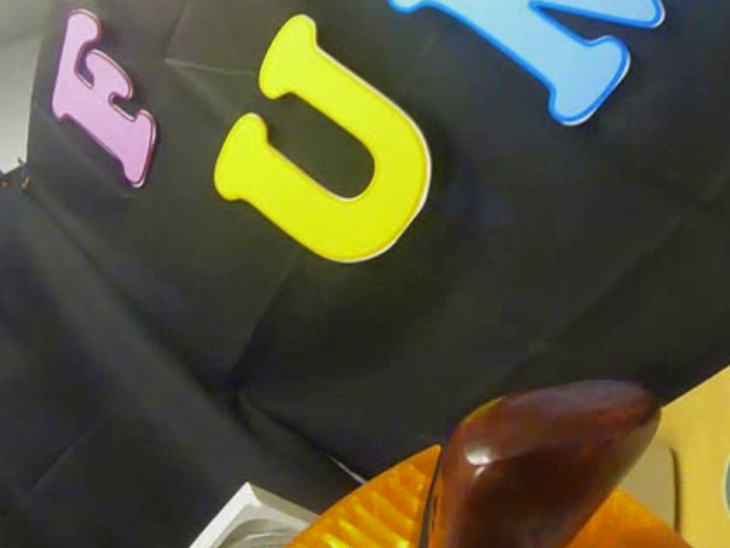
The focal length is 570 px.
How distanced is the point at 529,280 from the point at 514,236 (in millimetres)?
65

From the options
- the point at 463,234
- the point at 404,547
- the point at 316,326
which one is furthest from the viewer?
the point at 316,326

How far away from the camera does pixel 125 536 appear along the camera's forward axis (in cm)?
108.0

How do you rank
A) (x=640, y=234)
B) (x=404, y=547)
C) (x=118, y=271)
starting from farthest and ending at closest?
(x=118, y=271)
(x=640, y=234)
(x=404, y=547)

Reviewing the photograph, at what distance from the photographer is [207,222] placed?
0.83 m

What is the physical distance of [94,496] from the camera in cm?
107.3

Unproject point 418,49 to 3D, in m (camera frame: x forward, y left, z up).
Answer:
(0.557, -0.052, 0.276)

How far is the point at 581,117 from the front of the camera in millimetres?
513

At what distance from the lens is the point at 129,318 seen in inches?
38.34

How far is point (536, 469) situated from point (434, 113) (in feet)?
1.89

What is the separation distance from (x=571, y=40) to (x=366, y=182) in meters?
0.32

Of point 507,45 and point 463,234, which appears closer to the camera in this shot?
point 507,45

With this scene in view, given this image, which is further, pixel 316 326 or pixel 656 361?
pixel 316 326

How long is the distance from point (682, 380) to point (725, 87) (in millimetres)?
417

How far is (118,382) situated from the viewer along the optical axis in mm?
998

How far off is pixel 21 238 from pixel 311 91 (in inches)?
30.32

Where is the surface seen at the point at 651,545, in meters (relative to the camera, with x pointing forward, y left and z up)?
(0.083, -0.050, -0.061)

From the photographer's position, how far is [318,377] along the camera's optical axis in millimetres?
882

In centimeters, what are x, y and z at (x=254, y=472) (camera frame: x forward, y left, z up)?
(95.9, 21.8, -41.6)

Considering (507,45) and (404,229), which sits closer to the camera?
(507,45)

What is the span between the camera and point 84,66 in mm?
826

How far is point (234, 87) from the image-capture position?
0.70 metres

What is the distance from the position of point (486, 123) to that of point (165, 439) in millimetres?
878
